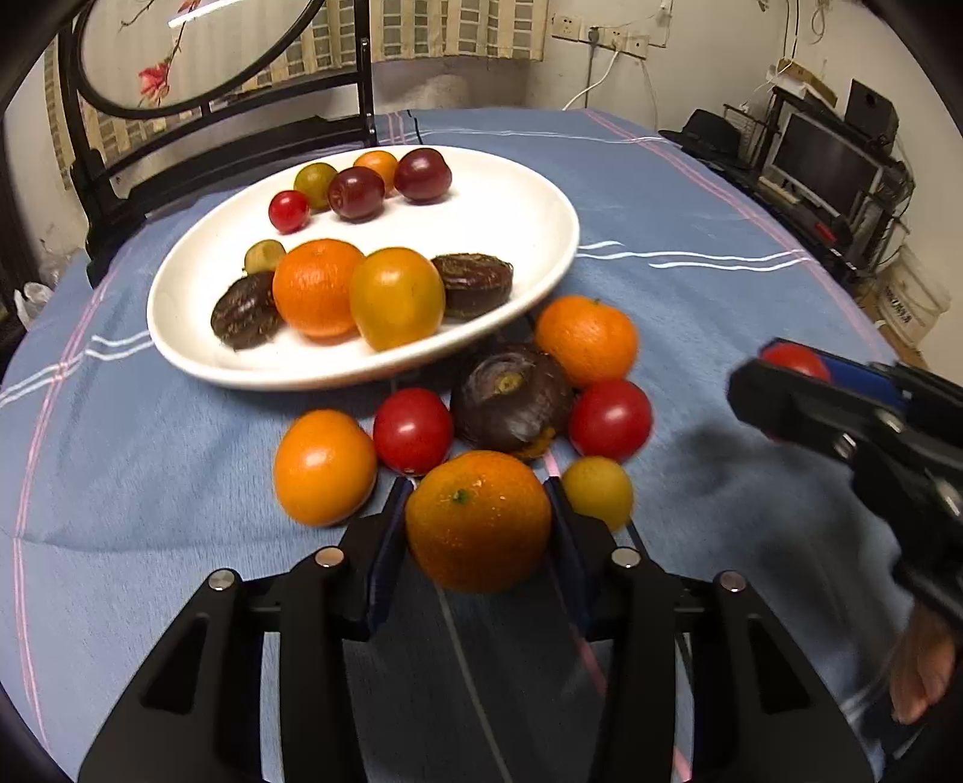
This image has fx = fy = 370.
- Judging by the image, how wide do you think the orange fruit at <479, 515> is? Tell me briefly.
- The orange fruit at <479, 515>: about 3.9 centimeters.
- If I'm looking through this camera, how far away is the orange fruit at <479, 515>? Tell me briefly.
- The depth is 9.0 centimeters.
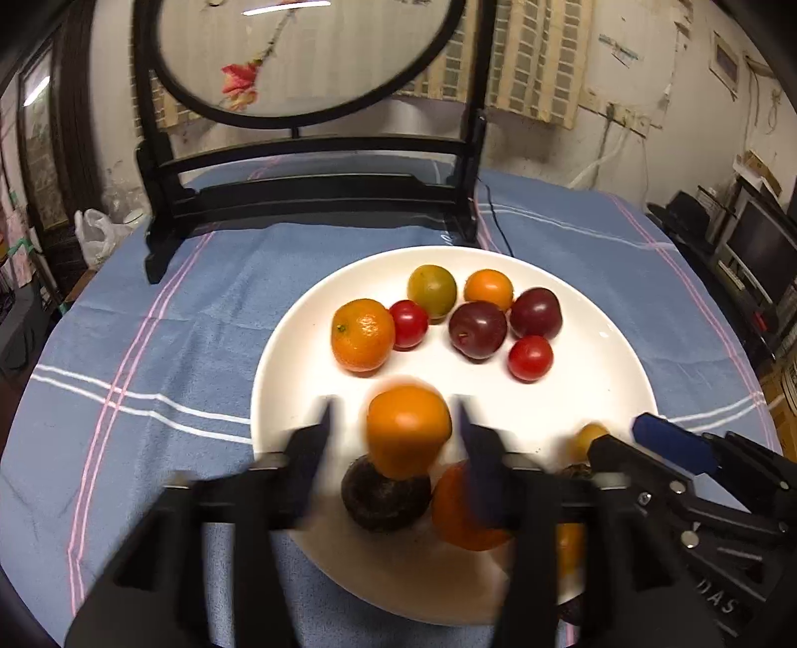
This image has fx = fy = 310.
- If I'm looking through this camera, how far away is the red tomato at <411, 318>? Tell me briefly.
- The depth is 19.4 centimeters.
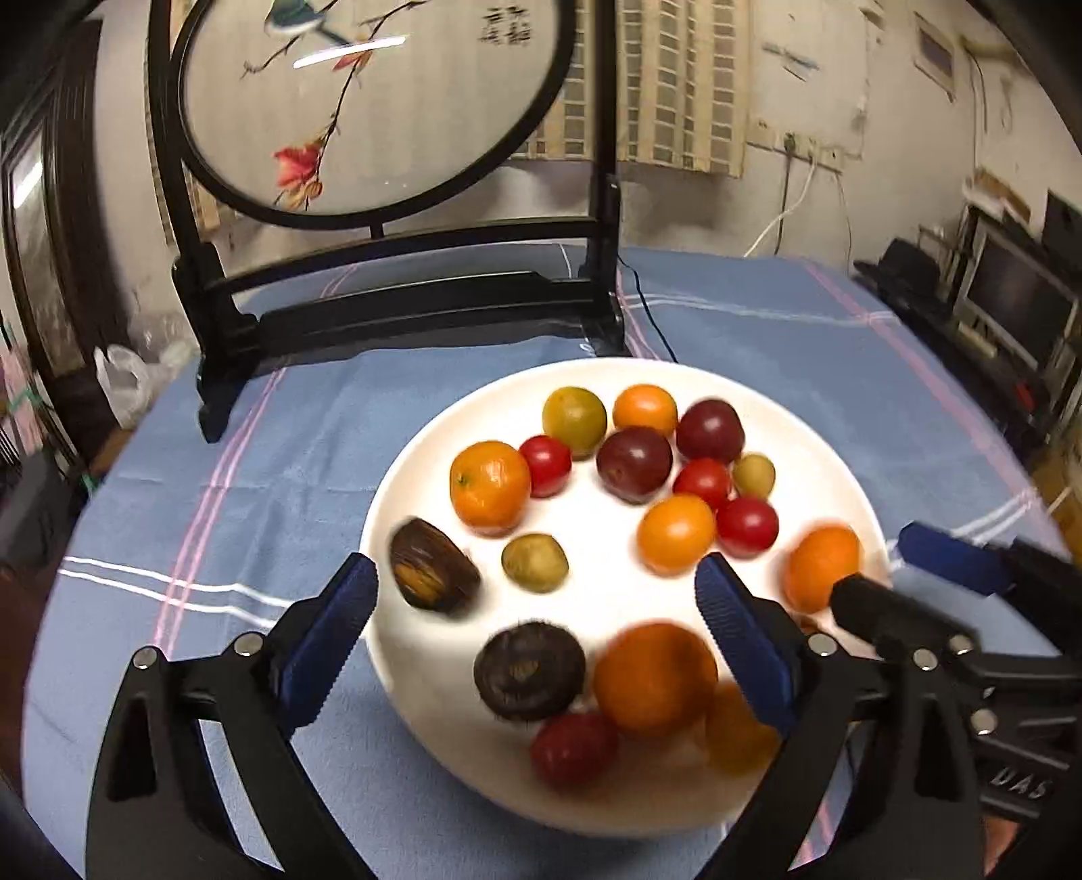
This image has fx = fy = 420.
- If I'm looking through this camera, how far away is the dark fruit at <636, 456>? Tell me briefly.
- The depth is 19.9 centimeters.
